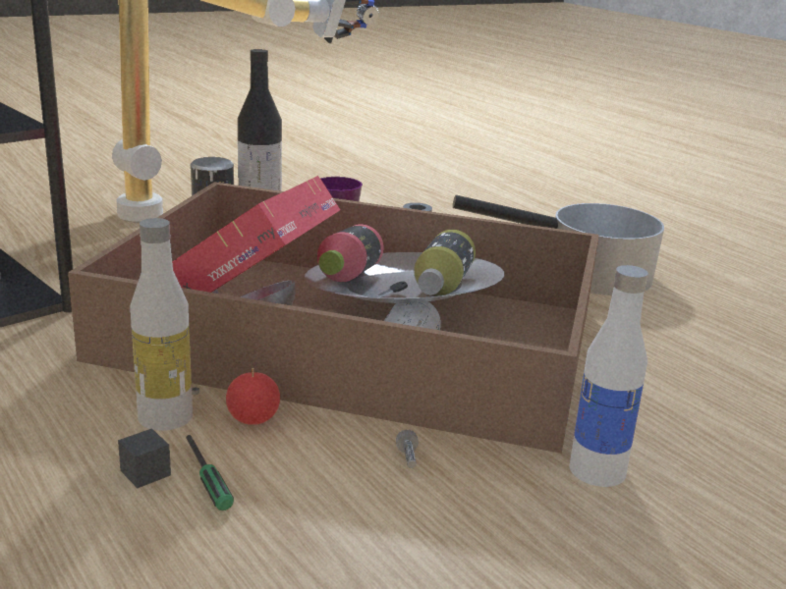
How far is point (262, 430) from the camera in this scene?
1.010 meters

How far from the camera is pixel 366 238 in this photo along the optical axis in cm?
123.3

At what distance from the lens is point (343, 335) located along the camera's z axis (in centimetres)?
101.5

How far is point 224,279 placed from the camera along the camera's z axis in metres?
1.082

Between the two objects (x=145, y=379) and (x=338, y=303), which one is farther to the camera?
(x=338, y=303)

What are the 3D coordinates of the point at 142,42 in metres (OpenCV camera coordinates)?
(-0.411, -0.414, 1.495)

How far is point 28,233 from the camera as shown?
4.990 feet

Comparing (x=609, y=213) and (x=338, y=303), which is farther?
(x=609, y=213)

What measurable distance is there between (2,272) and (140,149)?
33.3 cm

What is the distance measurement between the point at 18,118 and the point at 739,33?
4.116 m

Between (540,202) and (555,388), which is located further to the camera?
(540,202)

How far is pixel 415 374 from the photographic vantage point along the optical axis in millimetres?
1010

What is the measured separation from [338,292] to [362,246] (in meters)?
0.076

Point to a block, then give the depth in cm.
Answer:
(144, 457), 89.5 cm

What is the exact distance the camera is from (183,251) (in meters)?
1.347

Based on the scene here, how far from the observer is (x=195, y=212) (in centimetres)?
136.5

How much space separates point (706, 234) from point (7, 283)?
121.1 centimetres

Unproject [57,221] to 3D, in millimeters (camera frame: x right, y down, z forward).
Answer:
(-443, -97, 1200)
